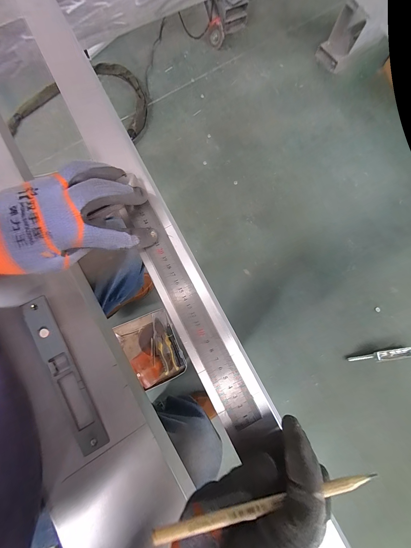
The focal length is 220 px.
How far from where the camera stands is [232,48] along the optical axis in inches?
46.22

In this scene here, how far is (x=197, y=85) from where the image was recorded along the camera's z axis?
1138 millimetres

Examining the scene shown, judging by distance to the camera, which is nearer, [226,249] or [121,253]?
[121,253]

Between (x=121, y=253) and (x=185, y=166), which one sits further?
(x=185, y=166)

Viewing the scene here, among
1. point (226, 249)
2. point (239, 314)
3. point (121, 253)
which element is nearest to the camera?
point (121, 253)

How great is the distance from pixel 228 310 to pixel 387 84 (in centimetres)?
148.1

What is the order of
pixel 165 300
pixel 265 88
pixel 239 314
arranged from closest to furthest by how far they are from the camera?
pixel 165 300
pixel 239 314
pixel 265 88

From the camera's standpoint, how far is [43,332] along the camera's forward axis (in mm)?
309

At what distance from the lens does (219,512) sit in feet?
0.525

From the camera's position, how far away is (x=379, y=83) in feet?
3.913

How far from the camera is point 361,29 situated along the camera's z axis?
1.071m

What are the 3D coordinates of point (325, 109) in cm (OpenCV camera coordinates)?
(61.0, -84.1, 113.5)

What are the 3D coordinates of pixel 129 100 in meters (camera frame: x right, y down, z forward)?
(-0.365, -0.824, 1.059)

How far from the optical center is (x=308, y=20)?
1281mm

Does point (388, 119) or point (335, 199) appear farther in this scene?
point (388, 119)

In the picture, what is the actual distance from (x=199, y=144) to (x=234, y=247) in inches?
21.55

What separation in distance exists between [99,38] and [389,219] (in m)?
1.281

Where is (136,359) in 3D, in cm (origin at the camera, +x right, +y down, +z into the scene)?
(-22.8, 28.2, 74.0)

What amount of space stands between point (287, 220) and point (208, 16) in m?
1.122

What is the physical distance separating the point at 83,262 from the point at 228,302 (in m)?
0.618

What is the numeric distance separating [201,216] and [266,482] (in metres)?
0.961

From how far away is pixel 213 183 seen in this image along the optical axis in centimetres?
104.8

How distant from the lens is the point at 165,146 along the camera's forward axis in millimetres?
1070
